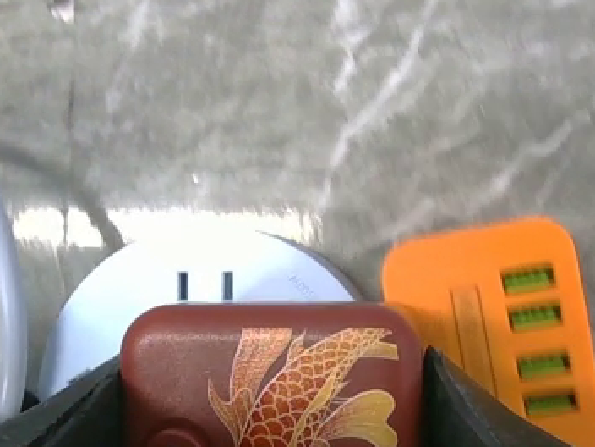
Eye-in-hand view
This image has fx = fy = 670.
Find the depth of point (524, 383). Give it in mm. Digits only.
158
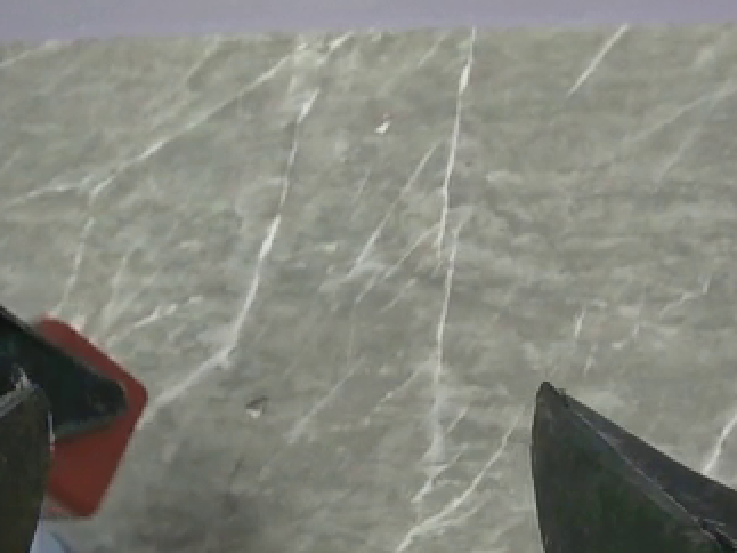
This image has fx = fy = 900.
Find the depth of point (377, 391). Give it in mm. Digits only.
423
